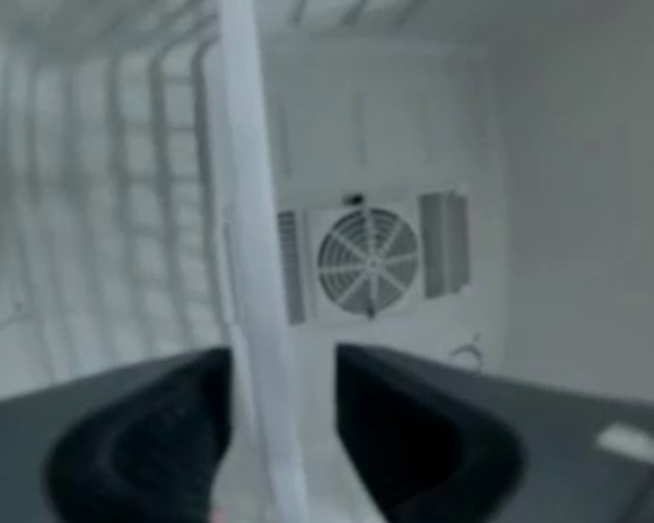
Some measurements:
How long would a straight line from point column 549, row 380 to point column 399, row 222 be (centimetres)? approx. 18.4 cm
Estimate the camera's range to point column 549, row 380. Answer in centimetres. approx. 24.3 cm
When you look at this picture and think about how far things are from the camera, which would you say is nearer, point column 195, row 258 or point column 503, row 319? point column 195, row 258
